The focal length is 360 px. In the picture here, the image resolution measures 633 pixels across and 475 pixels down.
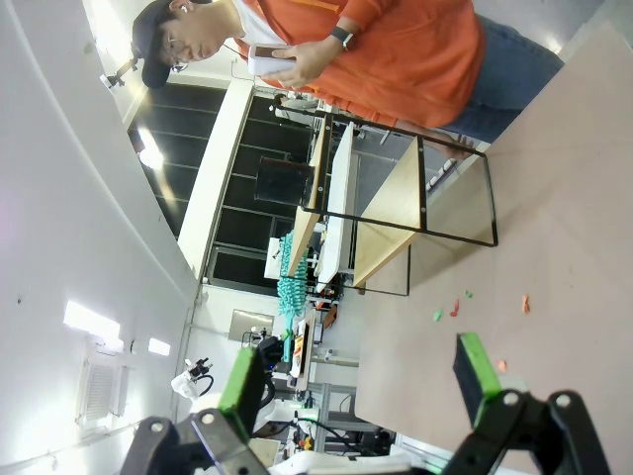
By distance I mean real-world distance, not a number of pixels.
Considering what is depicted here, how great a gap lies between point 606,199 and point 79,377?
10.177ft

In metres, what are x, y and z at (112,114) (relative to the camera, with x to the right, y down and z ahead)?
(-1.479, -1.006, 2.293)

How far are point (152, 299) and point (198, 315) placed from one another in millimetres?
1119

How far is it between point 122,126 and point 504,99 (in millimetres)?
2735

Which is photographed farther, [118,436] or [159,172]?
[159,172]

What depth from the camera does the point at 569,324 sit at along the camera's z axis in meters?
0.370

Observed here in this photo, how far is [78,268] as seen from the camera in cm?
225.7

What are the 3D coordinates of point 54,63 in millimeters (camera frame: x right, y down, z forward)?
(-1444, -1046, 1475)

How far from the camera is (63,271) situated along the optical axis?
2066mm

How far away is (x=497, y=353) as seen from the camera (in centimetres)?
52.5

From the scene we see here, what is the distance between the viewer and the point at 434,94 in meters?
0.646

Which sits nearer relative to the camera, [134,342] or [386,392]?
[386,392]

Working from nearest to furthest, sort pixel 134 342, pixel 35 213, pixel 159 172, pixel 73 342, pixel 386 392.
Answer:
pixel 386 392
pixel 35 213
pixel 73 342
pixel 134 342
pixel 159 172

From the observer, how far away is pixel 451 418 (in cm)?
61.8

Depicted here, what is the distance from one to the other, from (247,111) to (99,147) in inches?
117.43

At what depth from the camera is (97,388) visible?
255.8cm

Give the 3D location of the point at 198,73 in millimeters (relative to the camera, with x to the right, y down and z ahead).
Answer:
(-1630, -2554, 4680)

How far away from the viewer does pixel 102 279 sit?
2.623 metres

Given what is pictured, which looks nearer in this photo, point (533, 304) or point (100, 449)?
point (533, 304)

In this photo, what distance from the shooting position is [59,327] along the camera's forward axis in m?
2.042

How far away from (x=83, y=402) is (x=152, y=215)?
6.403ft

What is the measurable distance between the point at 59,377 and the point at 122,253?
1.261 m

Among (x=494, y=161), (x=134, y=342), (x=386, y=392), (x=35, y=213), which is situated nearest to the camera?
(x=494, y=161)
